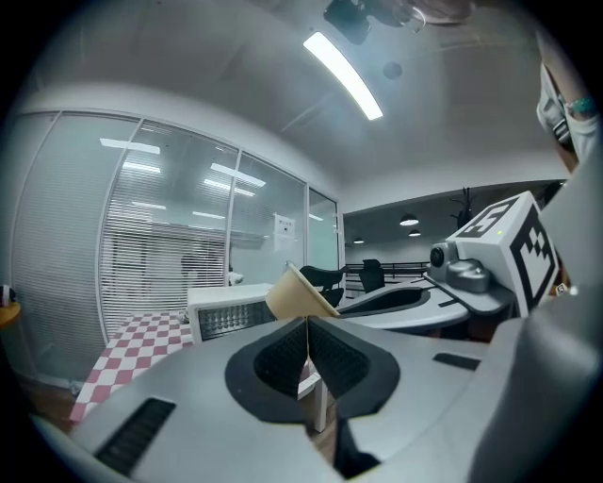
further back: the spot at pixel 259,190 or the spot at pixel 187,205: spot at pixel 259,190
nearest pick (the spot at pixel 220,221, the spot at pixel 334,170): spot at pixel 220,221
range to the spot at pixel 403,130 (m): 1.7
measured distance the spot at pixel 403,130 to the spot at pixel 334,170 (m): 1.5
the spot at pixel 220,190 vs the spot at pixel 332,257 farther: spot at pixel 332,257
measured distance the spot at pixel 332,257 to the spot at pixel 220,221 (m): 1.8
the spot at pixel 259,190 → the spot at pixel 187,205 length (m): 0.8
